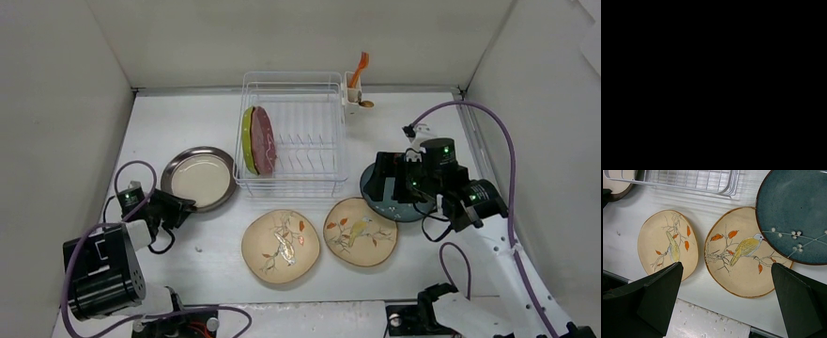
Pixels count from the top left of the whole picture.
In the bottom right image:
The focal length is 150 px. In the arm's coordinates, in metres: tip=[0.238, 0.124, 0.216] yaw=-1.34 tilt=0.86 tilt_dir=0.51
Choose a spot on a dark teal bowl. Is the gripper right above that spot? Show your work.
Dark teal bowl: at (805, 209)
Going straight down, the gripper lands at: (756, 249)
Gap right in the image ≈ 0.097 m
Gap up in the image ≈ 0.081 m
Image right, in the arm's axes = (cos(yaw), sin(yaw)) = (cos(-1.34), sin(-1.34)) = (0.229, -0.973)
Image up, in the arm's axes = (-sin(yaw), cos(yaw)) = (0.973, 0.229)
Move = gap right × image right + gap up × image up = 0.097 × (0.229, -0.973) + 0.081 × (0.973, 0.229) = (0.101, -0.076) m
Goal = tip + move = (0.238, 0.124) + (0.101, -0.076) = (0.339, 0.048) m
Distance to move = √(0.101² + (-0.076)²) = 0.126 m
Lined up (within 0.02 m)? 0.126 ≥ 0.02, so no
